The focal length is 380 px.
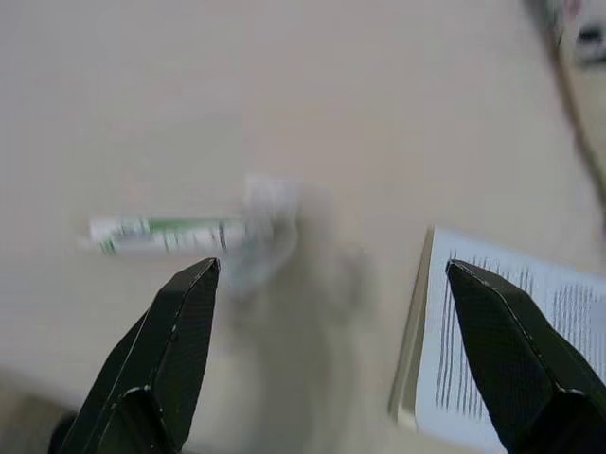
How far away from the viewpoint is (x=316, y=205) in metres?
0.279

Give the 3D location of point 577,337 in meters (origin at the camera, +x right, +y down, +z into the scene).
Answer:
(0.174, 0.072, 0.242)

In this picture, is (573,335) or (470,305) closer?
(470,305)

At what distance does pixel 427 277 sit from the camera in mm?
252

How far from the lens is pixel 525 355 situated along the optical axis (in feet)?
0.237

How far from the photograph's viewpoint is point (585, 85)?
1.027 ft

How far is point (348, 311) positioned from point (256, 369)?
7.1cm

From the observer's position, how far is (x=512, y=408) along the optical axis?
7.5cm

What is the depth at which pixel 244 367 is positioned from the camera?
0.811 feet

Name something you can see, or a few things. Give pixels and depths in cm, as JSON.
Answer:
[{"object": "tube", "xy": [167, 234], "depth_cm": 27.0}]

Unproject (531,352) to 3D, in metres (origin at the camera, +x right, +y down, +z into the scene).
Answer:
(0.043, 0.024, 0.071)

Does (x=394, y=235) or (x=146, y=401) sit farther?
(x=394, y=235)

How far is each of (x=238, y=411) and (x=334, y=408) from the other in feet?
0.199

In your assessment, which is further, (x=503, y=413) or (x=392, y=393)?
(x=392, y=393)

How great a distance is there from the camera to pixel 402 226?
27.7 cm

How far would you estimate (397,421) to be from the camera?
241 mm

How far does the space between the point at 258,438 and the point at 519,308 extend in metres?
0.207

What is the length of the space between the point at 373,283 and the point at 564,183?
6.76 inches
